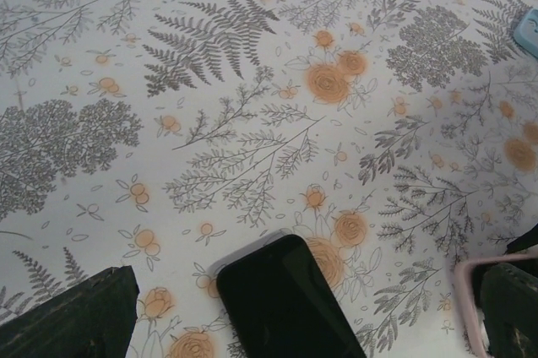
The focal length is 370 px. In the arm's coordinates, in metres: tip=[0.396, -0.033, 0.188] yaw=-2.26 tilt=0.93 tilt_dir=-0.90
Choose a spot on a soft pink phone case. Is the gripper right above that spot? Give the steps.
Soft pink phone case: pixel (463, 286)
Spot straight below the gripper: (240, 317)
Error right in the image ≈ 0.178 m
Error up in the image ≈ 0.024 m
Image right, in the arm's axes = (cos(yaw), sin(yaw)) = (cos(-2.26), sin(-2.26)) = (-0.636, -0.772)
Image up, in the arm's axes = (-sin(yaw), cos(yaw)) = (0.772, -0.636)
Move = error right × image right + error up × image up = 0.178 × (-0.636, -0.772) + 0.024 × (0.772, -0.636) = (-0.095, -0.153) m
Goal = tip + move = (0.396, -0.033) + (-0.095, -0.153) = (0.301, -0.186) m
Distance to move = √((-0.095)² + (-0.153)²) = 0.180 m
Lined up (within 0.02 m)? 0.180 ≥ 0.02, so no
